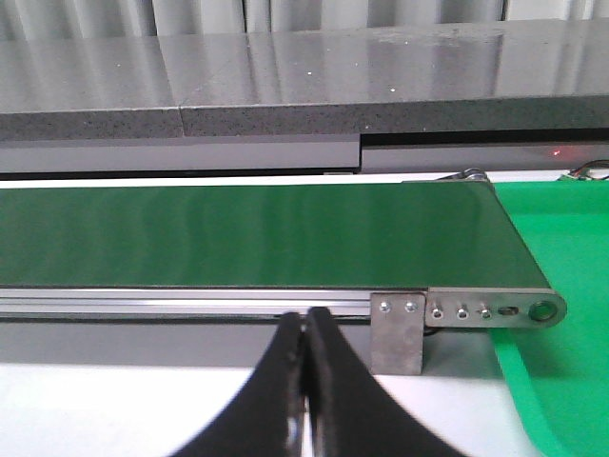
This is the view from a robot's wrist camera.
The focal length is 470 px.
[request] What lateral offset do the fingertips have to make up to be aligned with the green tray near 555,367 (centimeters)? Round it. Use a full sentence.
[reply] The lateral offset of the green tray near 555,367 from the gripper fingertips is 16 cm right.
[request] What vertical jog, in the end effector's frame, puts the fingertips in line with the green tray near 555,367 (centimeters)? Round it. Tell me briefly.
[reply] It's 13 cm down in the gripper's frame.
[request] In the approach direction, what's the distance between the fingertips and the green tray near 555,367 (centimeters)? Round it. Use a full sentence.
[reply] In the gripper's forward direction, the gap from the tips to the green tray near 555,367 measures 16 cm.
